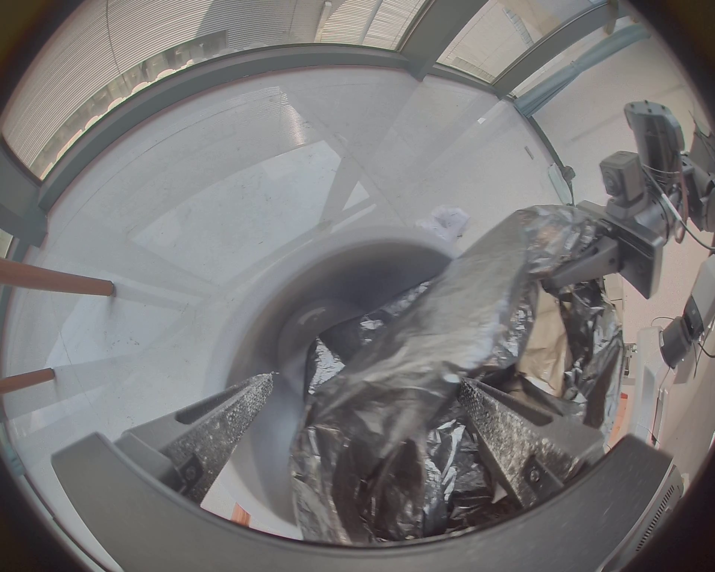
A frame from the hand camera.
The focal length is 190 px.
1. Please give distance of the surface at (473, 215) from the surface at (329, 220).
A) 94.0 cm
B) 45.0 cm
B
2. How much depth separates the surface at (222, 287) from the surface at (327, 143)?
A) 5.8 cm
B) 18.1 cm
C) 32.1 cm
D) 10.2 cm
D
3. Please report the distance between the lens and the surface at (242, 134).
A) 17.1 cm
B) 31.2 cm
B
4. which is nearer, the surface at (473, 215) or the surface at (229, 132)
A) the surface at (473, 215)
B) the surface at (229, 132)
B
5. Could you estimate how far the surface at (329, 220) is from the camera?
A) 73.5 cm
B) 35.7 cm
B
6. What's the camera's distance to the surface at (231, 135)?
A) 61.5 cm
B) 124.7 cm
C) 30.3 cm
C
